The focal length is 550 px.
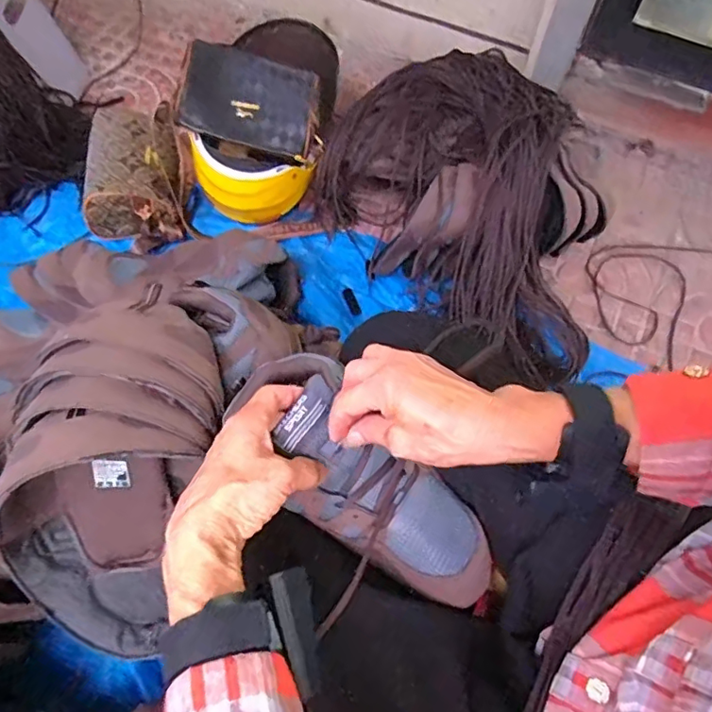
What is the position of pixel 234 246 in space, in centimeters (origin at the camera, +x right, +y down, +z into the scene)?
(-18.4, -16.5, 82.6)

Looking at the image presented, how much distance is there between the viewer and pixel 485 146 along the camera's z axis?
34.14 inches

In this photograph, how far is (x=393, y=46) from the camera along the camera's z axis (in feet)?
3.99

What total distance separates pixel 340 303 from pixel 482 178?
0.30m

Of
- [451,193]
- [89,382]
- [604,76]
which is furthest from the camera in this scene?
[604,76]

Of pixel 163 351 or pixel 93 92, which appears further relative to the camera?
pixel 93 92

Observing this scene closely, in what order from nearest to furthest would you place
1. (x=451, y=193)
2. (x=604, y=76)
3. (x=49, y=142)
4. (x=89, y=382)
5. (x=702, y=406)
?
(x=702, y=406)
(x=89, y=382)
(x=451, y=193)
(x=49, y=142)
(x=604, y=76)

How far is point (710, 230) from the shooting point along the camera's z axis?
1.03 metres

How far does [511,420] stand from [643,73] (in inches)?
46.91

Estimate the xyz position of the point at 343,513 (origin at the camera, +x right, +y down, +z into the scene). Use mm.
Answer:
(-9, 115, 398)

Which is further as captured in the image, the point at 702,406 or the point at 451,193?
the point at 451,193

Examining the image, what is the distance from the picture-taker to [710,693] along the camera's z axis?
0.686ft

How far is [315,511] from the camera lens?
1.324ft

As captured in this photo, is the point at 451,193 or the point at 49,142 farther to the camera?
the point at 49,142

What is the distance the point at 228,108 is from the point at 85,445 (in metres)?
0.67

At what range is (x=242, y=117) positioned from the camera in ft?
2.86

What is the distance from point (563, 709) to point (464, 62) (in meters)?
0.96

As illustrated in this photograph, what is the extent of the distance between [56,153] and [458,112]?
2.452ft

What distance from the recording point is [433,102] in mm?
926

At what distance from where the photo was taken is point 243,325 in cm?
49.3

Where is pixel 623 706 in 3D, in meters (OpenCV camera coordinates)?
(0.139, 0.182, 0.283)

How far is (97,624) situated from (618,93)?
4.309 ft

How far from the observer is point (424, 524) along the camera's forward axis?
407mm
